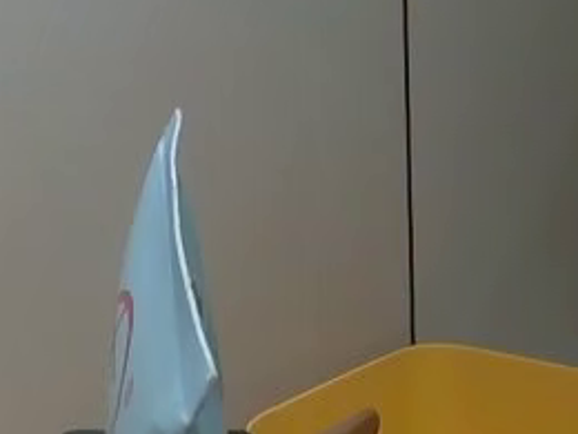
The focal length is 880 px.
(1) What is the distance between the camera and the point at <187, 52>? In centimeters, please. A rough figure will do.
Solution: That's 47 cm.
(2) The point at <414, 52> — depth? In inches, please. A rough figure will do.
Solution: It's roughly 24 in from the lens.
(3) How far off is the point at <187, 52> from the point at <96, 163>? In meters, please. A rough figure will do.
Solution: Estimated: 0.08 m.
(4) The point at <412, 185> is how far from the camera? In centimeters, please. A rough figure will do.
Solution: Estimated at 62 cm.
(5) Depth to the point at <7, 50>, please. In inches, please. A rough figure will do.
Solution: Roughly 16 in from the viewpoint.
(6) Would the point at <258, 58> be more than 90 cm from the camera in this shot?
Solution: No
